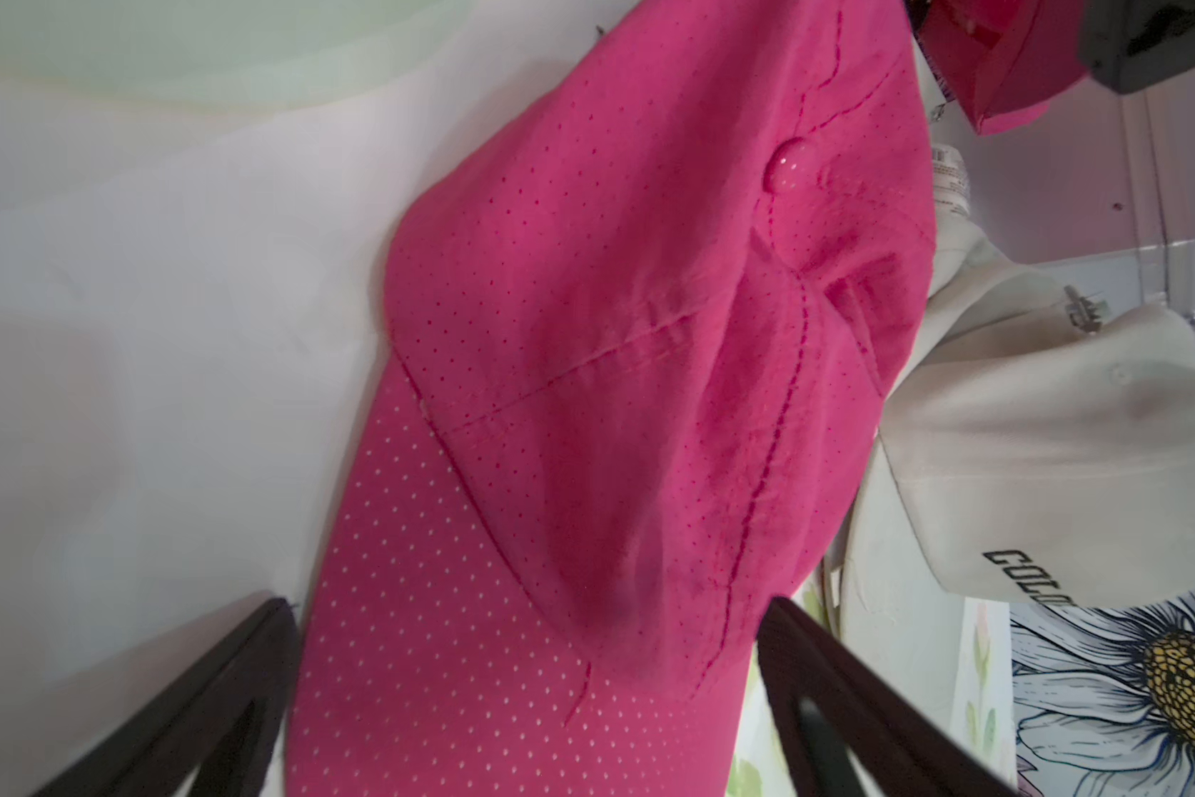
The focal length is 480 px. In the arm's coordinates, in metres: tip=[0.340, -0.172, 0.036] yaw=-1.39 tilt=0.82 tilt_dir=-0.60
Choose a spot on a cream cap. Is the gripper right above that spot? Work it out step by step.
Cream cap: at (1050, 445)
Spot straight below the gripper: (482, 593)
Gap right in the image: about 0.241 m
Gap up in the image: about 0.022 m
Image right, in the arm's axes = (cos(yaw), sin(yaw)) = (cos(-1.39), sin(-1.39)) = (0.180, -0.984)
Image up, in the arm's axes = (-sin(yaw), cos(yaw)) = (0.984, 0.180)
Move = gap right * image right + gap up * image up = 0.241 * (0.180, -0.984) + 0.022 * (0.984, 0.180) = (0.065, -0.233) m
Target = tip + move = (0.340, -0.172) + (0.065, -0.233) = (0.405, -0.405) m
Length of the move = sqrt(0.065^2 + (-0.233)^2) = 0.242 m
Lined up (within 0.02 m)? 0.242 >= 0.02, so no
